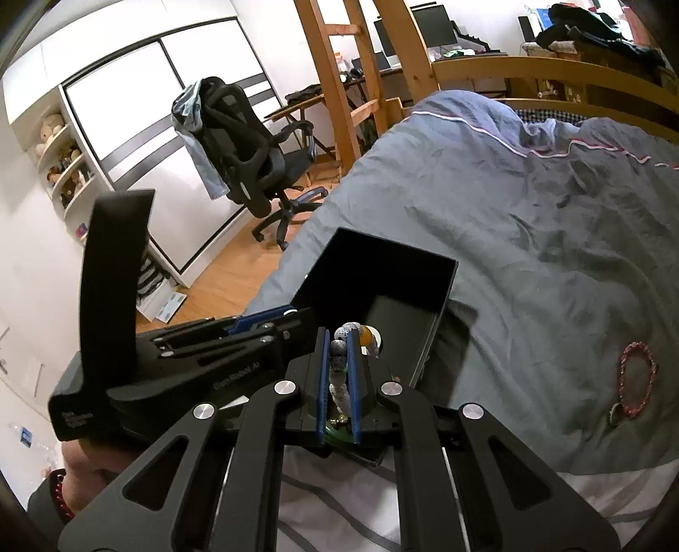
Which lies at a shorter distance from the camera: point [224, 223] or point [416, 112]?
point [416, 112]

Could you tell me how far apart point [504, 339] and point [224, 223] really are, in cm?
214.0cm

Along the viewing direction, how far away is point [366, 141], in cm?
180.7cm

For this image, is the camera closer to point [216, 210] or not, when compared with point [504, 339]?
no

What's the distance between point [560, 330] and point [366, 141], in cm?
195.4cm

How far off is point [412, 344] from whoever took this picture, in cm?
23.4cm

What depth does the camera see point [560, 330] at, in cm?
16.2cm

